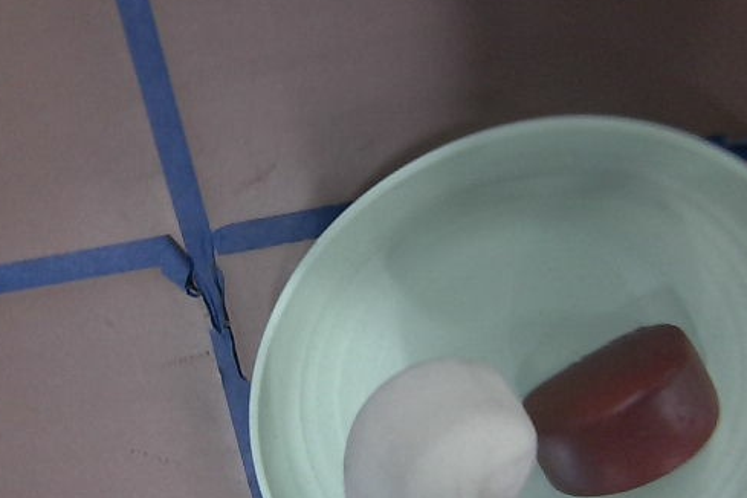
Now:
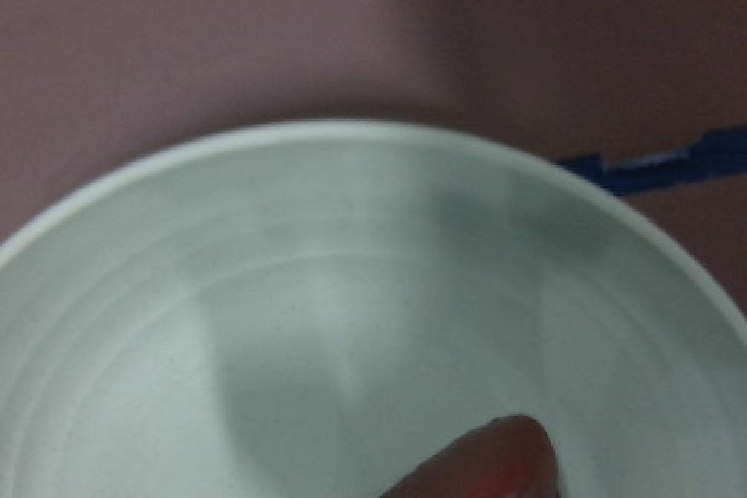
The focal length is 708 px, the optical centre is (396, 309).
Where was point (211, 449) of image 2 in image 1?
[450, 334]
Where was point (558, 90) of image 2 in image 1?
[698, 92]
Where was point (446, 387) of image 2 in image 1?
[611, 292]
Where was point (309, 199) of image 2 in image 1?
[539, 165]
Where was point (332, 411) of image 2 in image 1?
[532, 309]
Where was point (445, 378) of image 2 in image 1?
[610, 286]
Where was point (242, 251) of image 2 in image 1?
[486, 199]
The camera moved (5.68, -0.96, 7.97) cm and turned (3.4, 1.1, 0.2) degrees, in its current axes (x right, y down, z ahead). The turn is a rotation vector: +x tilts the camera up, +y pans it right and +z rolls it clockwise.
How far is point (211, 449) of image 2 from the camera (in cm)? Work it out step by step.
Match in image 1: (450, 334)
Lens distortion: small
With the camera's turn undone = (450, 334) rotated by (-3.4, -1.1, -0.2) degrees = (437, 376)
Disparity in x = 437 − 211 = 226 px
Pixels from centre = 437 − 396 = 41 px
Depth = (focal length × move right − pixels from centre × move ahead) ÷ disparity = (708 × 5.68 − 41 × 7.97) ÷ 226 = (4021.44 − 326.77) ÷ 226 = 3694.67 ÷ 226 = 16.3 cm
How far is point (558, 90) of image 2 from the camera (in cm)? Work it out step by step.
Match in image 1: (698, 92)
Lens distortion: small
With the camera's turn undone = (698, 92) rotated by (-3.4, -1.1, -0.2) degrees = (677, 138)
Disparity in x = 677 − 558 = 119 px
Pixels from centre = 677 − 396 = 281 px
Depth = (focal length × move right − pixels from centre × move ahead) ÷ disparity = (708 × 5.68 − 281 × 7.97) ÷ 119 = (4021.44 − 2239.57) ÷ 119 = 1781.87 ÷ 119 = 15.0 cm
